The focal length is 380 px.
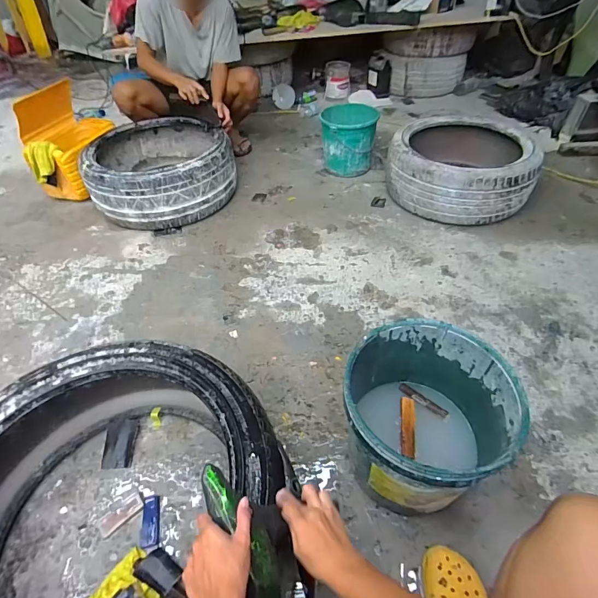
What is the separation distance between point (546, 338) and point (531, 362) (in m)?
0.12

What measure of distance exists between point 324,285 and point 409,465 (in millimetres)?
814

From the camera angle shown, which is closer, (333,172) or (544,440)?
(544,440)

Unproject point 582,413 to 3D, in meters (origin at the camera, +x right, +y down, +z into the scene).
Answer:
(0.721, 0.291, 0.957)

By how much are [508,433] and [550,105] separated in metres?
2.36

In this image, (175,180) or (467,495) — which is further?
(175,180)

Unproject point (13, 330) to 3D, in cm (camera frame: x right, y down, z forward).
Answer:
(-94.6, 10.6, 125.2)

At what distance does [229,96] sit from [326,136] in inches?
21.26

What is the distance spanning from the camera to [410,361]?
2.796 feet

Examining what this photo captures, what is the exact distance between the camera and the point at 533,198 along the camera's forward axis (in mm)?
1595

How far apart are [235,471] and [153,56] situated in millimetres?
1915

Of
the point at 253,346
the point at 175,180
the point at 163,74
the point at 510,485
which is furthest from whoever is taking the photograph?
the point at 163,74

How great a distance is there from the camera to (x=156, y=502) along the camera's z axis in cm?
84.8

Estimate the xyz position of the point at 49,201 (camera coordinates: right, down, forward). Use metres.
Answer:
(-1.254, -0.487, 1.896)

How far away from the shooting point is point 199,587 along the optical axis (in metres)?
0.48

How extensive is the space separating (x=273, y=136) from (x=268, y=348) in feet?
5.31

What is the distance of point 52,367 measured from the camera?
0.82m

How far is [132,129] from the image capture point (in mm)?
1879

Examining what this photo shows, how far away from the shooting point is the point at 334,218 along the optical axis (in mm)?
1629

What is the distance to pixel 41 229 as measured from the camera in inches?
67.21

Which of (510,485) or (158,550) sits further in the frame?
(510,485)

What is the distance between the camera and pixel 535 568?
1.434 ft

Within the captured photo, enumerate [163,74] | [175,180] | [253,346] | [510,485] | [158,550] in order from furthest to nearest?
[163,74], [175,180], [253,346], [510,485], [158,550]
